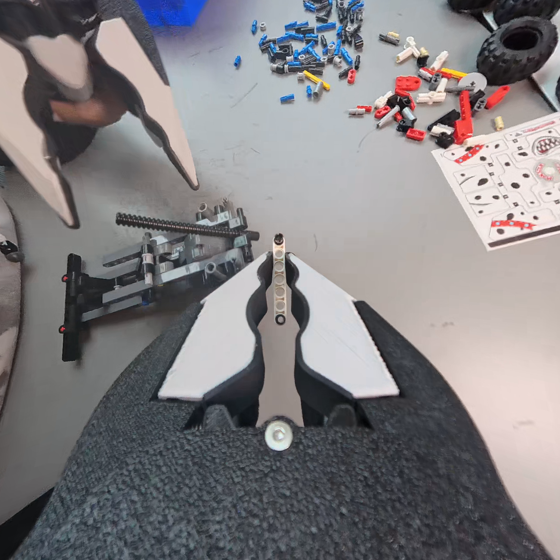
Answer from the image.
**Question:** Compute the depth of pixel (439, 128) in camera coordinates.
A: 119cm
B: 23cm
C: 39cm
D: 68cm
**Answer:** B

**Question:** Seen from the camera, which is farther off, pixel (173, 264) or pixel (182, 451)?
A: pixel (173, 264)
B: pixel (182, 451)
**Answer:** A

**Question:** From where this photo was taken, how far away is pixel (338, 383)?
A: 7cm
B: 4cm
C: 2cm
**Answer:** A

**Question:** Measure the straight-line distance from pixel (338, 383) to pixel (173, 264).
A: 10cm
B: 25cm
C: 16cm
**Answer:** C

**Question:** Please identify which of pixel (509, 120) and pixel (430, 8) is nearest the camera.
A: pixel (509, 120)
B: pixel (430, 8)
**Answer:** A

**Question:** Distance of pixel (10, 137) from the lens?
A: 6cm
B: 13cm
**Answer:** B

